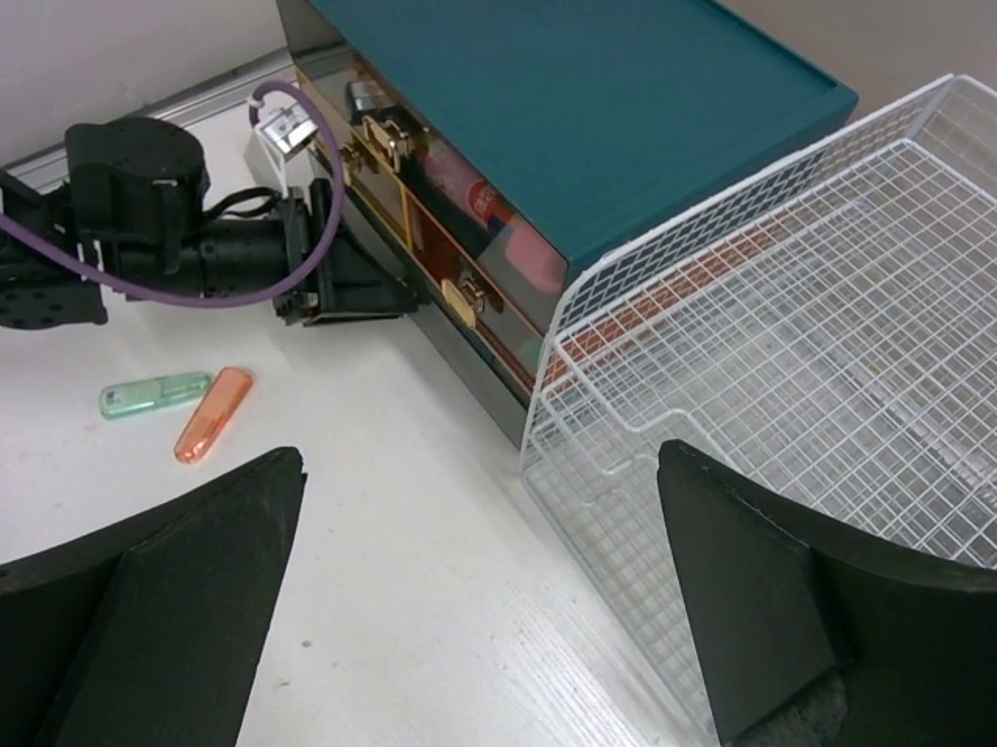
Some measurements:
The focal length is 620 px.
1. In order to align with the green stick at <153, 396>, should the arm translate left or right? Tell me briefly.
Confirmed: left.
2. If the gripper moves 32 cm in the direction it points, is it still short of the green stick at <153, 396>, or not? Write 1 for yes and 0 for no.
0
